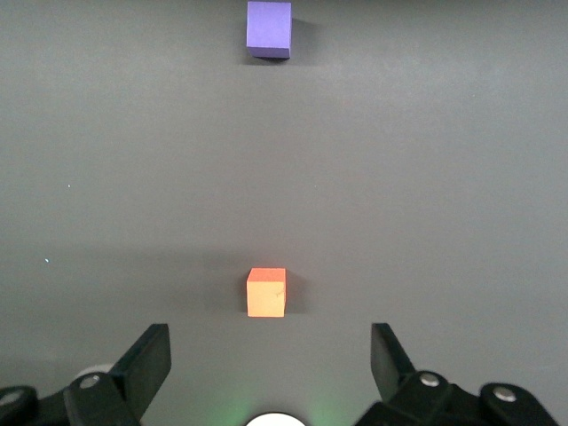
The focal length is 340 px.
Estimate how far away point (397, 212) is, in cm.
58.0
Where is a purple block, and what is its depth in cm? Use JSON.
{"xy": [268, 28], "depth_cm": 47.9}
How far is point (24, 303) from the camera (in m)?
0.64
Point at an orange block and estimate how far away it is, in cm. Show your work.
Pixel: (266, 293)
Edge pixels: (266, 268), (266, 317)
Size in the image = 317 - 268 = 49 px
Actual size ≈ 8.2 cm
Depth = focal length * actual size / size in the image = 340 * 8.2 / 49 = 56.9 cm
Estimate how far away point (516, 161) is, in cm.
55.5
